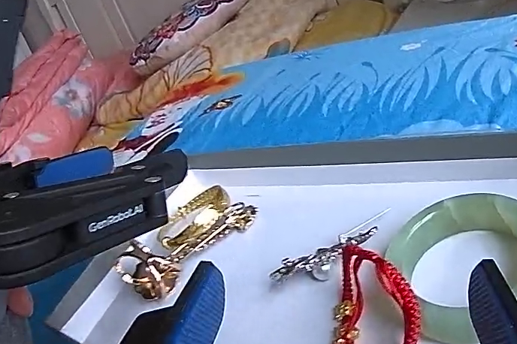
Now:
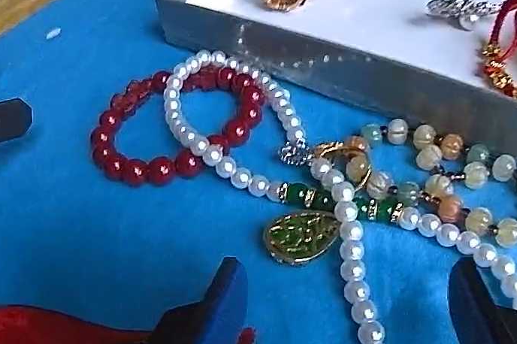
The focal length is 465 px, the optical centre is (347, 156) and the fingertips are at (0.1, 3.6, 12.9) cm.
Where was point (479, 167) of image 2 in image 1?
out of view
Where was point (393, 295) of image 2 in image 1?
out of view
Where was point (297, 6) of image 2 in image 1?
[168, 292]
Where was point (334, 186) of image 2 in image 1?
out of view
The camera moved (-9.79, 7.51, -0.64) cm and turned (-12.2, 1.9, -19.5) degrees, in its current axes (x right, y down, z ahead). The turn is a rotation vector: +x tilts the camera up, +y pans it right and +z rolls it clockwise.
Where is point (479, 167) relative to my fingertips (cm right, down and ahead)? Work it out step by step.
Same point in image 1: out of view, so can't triangulate
Depth by eye ≈ 16.5 cm
Right of the camera = (x - centre x) * depth / focal length = (479 - 347) * 16.5 / 465 = 4.7 cm
Down from the camera = (y - centre y) * depth / focal length = (167 - 156) * 16.5 / 465 = 0.4 cm
Offset = (right, down, depth) - fingertips = (4.7, 0.4, 16.5) - (0.1, 3.6, 12.9) = (4.6, -3.2, 3.6) cm
Between the fingers? no
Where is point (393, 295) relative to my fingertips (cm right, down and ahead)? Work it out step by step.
Same point in image 1: out of view, so can't triangulate
Depth by eye ≈ 13.8 cm
Right of the camera ≈ 1.4 cm
Down from the camera ≈ 4.3 cm
Offset = (right, down, depth) - fingertips = (1.4, 4.3, 13.8) - (0.1, 3.6, 12.9) = (1.3, 0.7, 0.9) cm
Between the fingers? maybe
